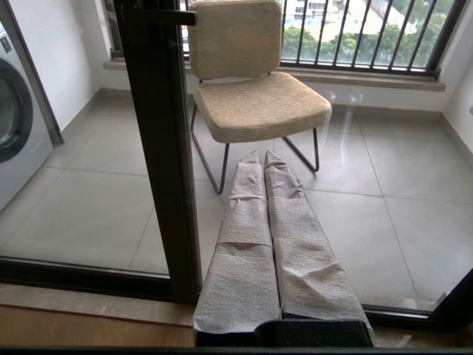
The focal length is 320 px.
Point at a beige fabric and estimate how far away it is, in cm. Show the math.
Position in the image: (266, 107)
Opposite edges: (203, 116), (323, 98)
Apparent size = √((323 − 203)² + (116 − 98)²) = 121 px
True size ≈ 62.8 cm
Distance from the camera = focal length × true size / apparent size = 320 × 62.8 / 121 = 166.1 cm
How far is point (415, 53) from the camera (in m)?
2.11
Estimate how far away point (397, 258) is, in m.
1.45
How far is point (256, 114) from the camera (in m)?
1.56
